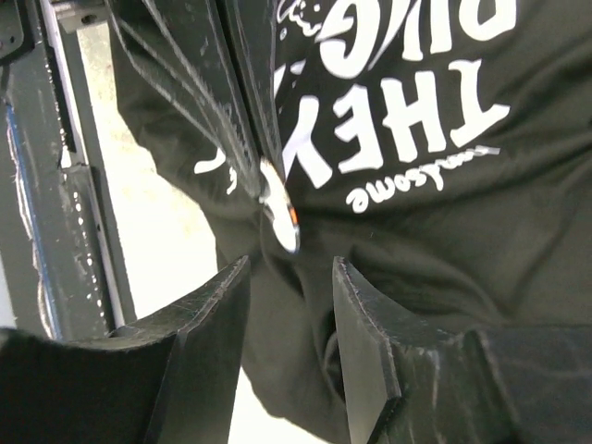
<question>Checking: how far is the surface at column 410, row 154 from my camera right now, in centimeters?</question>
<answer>21.5 centimetres</answer>
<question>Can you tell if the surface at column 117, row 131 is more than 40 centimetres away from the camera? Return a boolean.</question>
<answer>False</answer>
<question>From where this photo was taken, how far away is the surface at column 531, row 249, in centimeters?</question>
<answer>20.5 centimetres</answer>
